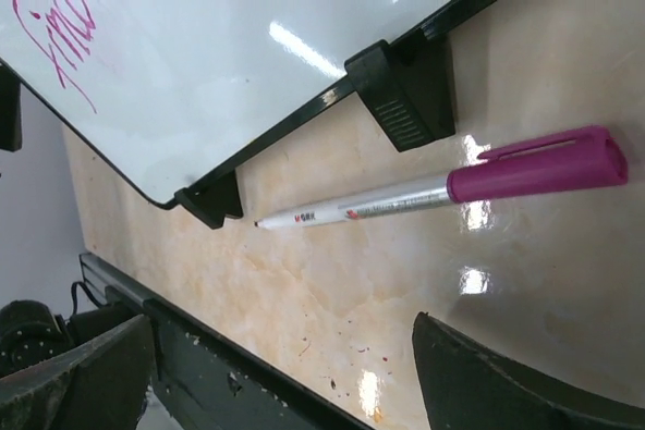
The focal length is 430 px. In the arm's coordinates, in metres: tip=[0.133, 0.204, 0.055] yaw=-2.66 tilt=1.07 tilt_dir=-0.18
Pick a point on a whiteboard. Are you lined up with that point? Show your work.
Whiteboard: at (169, 84)
Where the gripper would land if it went straight down: (378, 295)
Gap right in the image ≈ -0.078 m
Gap up in the image ≈ 0.084 m
Image right, in the arm's axes = (cos(yaw), sin(yaw)) = (cos(-2.66), sin(-2.66)) = (-0.886, -0.463)
Image up, in the arm's axes = (-sin(yaw), cos(yaw)) = (0.463, -0.886)
Move = gap right × image right + gap up × image up = -0.078 × (-0.886, -0.463) + 0.084 × (0.463, -0.886) = (0.108, -0.038) m
Goal = tip + move = (0.133, 0.204) + (0.108, -0.038) = (0.241, 0.166) m
Distance to move = √(0.108² + (-0.038)²) = 0.114 m
Lined up (within 0.02 m)? 0.114 ≥ 0.02, so no
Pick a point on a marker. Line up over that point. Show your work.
Marker: at (577, 158)
Where the gripper would land if it went straight down: (378, 295)
Gap right in the image ≈ 0.068 m
Gap up in the image ≈ 0.059 m
Image right, in the arm's axes = (cos(yaw), sin(yaw)) = (cos(-2.66), sin(-2.66)) = (-0.886, -0.463)
Image up, in the arm's axes = (-sin(yaw), cos(yaw)) = (0.463, -0.886)
Move = gap right × image right + gap up × image up = 0.068 × (-0.886, -0.463) + 0.059 × (0.463, -0.886) = (-0.033, -0.084) m
Goal = tip + move = (0.133, 0.204) + (-0.033, -0.084) = (0.100, 0.120) m
Distance to move = √((-0.033)² + (-0.084)²) = 0.090 m
Lined up already (within 0.02 m)? 0.090 ≥ 0.02, so no
